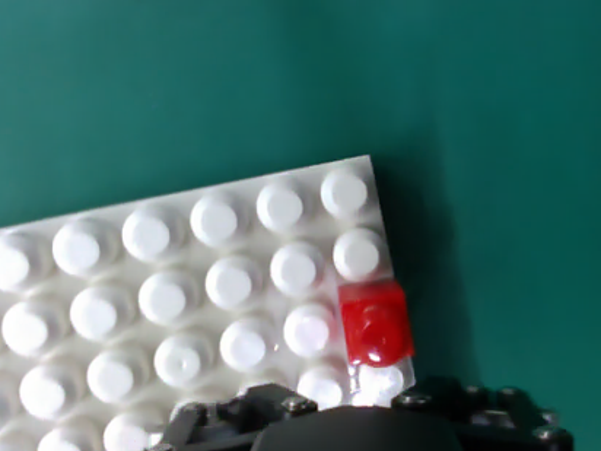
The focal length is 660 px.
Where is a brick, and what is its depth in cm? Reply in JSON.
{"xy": [375, 324], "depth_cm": 30.7}
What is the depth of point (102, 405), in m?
0.33
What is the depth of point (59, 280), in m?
0.33
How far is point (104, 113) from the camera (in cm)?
33.3
